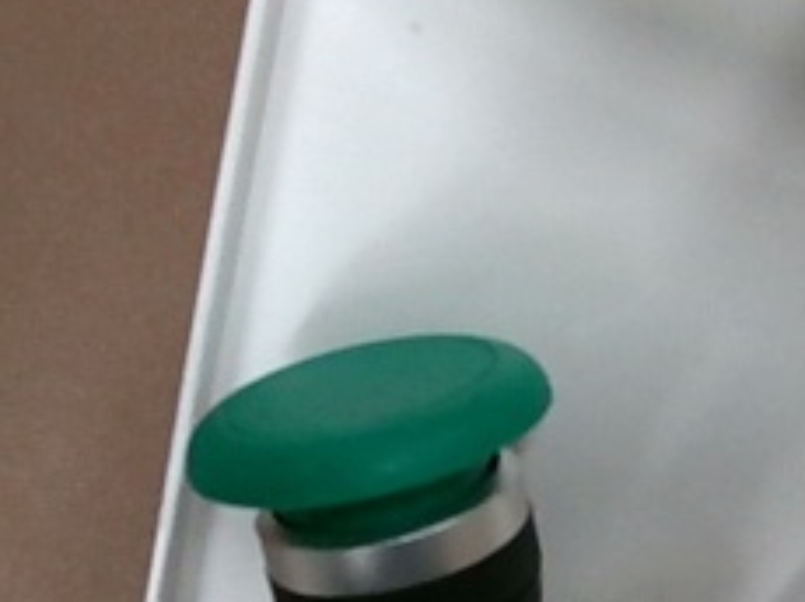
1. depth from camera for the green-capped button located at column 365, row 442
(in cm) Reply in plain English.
The estimated depth of the green-capped button located at column 365, row 442 from the camera is 13.1 cm.
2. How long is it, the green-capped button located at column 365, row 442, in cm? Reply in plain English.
At full length, the green-capped button located at column 365, row 442 measures close to 3.6 cm.
